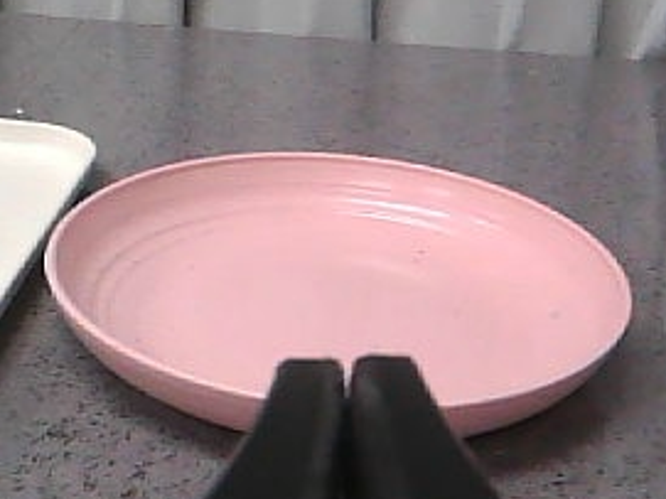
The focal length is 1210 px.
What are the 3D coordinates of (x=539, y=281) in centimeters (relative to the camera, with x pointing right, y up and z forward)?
(7.5, -1.2, 44.6)

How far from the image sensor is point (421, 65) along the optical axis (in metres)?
0.77

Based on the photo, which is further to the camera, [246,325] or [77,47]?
[77,47]

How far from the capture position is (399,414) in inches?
4.09

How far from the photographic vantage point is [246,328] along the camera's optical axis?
16.37 inches

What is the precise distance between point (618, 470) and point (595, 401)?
3.7 cm

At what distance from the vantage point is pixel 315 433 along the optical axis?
0.10 metres

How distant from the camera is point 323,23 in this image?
2.679 ft

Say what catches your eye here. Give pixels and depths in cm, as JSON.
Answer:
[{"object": "pink plate", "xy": [340, 283], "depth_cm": 45.0}]

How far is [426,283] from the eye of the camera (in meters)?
0.46

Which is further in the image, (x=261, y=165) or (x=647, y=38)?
(x=647, y=38)

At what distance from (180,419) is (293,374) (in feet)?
0.86

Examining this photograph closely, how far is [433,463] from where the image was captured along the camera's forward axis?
0.314 ft

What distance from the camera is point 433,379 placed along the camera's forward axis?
392mm

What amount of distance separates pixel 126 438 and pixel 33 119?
11.60 inches

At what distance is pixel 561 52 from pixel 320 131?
0.27 meters

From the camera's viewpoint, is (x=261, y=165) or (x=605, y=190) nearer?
(x=261, y=165)

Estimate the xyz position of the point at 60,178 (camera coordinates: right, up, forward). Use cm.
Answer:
(-11.7, 3.1, 52.2)
